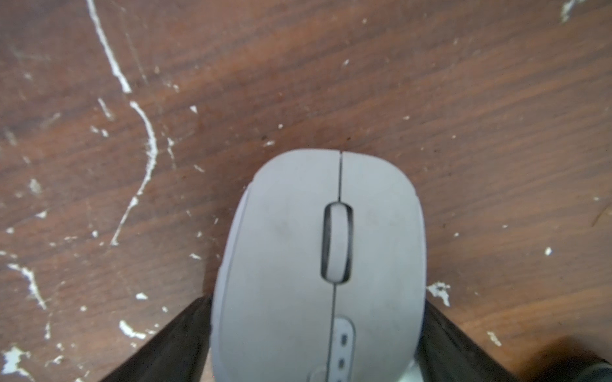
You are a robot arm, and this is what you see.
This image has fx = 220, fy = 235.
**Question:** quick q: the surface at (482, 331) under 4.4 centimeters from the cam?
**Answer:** No

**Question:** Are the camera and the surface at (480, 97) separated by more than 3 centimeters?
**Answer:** Yes

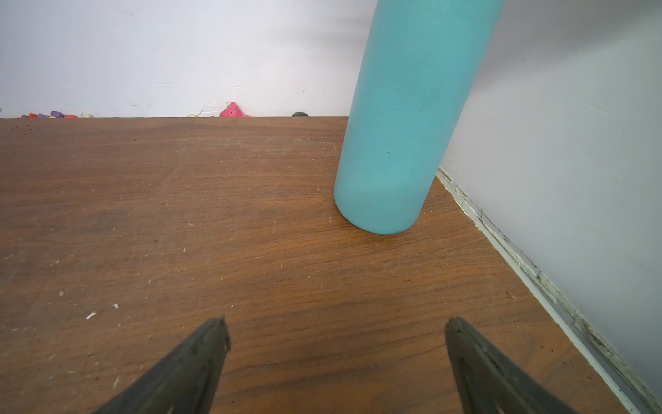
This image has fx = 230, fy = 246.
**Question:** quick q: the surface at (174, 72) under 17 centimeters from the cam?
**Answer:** No

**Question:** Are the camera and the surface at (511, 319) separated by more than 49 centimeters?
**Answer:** No

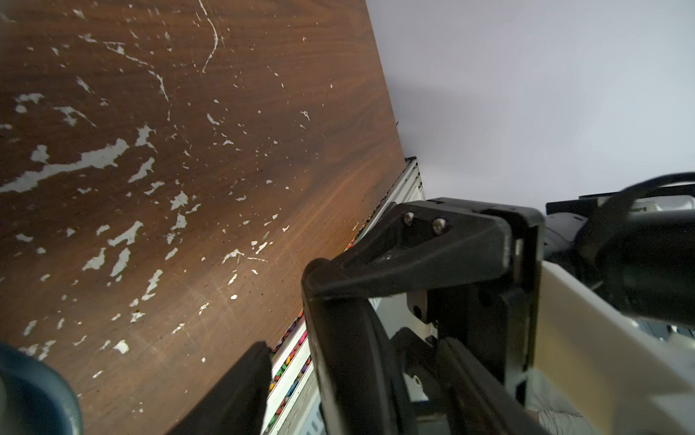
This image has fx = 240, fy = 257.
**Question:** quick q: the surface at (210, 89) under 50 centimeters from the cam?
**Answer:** Yes

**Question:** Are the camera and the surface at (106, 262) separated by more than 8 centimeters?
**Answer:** Yes

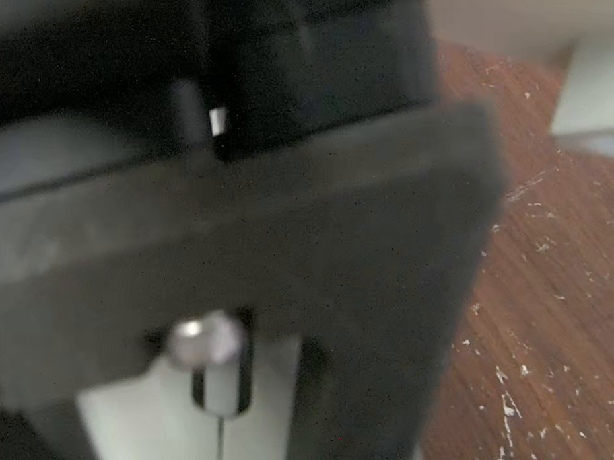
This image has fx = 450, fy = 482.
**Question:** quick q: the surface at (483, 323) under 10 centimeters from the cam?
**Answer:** No

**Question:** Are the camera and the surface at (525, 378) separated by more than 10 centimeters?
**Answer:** Yes

